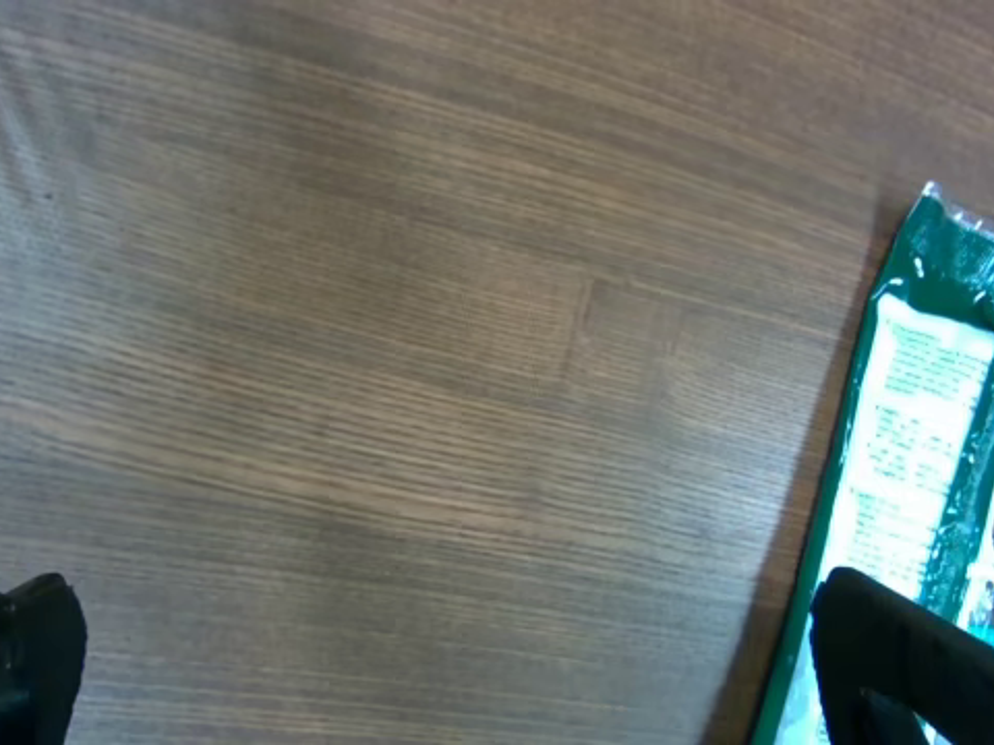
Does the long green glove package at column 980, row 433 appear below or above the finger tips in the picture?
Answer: Above
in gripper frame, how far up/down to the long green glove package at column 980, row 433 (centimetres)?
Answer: Down: 6.5 cm
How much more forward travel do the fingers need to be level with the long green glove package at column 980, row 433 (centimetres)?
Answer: 15.6 cm
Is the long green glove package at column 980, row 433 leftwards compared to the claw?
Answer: Nope
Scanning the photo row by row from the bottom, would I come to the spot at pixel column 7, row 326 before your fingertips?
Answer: Nope
